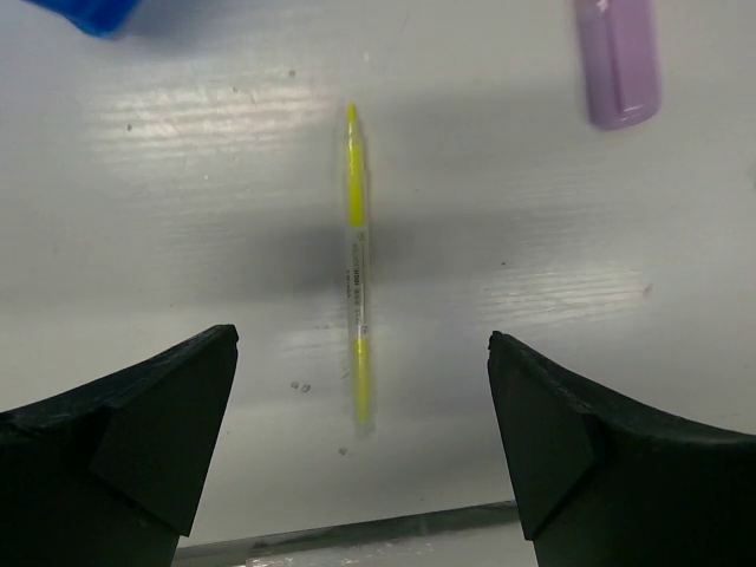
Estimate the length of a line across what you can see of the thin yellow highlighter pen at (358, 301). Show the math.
Physical size ≈ 14.4 cm
Edges: (353, 105), (362, 431)
Apparent size = √((362 - 353)² + (431 - 105)²) = 326 px
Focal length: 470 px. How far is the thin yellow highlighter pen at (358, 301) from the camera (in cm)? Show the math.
Distance = focal length · physical size / apparent size = 470 · 14.4 / 326 = 20.8 cm
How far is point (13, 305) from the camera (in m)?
0.19
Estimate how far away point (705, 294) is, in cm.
21.2
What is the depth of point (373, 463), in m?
0.23
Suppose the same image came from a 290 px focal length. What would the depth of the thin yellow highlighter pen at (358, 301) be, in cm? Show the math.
Distance = focal length · physical size / apparent size = 290 · 14.4 / 326 = 12.8 cm
